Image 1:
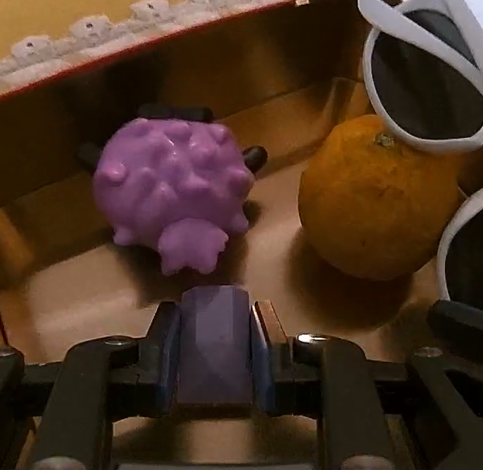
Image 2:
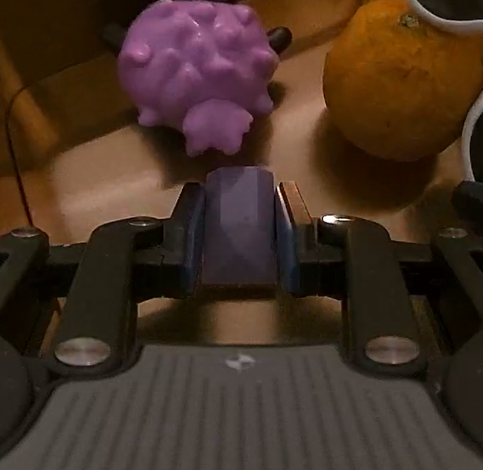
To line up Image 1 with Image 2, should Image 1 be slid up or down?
Up
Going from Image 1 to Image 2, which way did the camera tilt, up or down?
Down
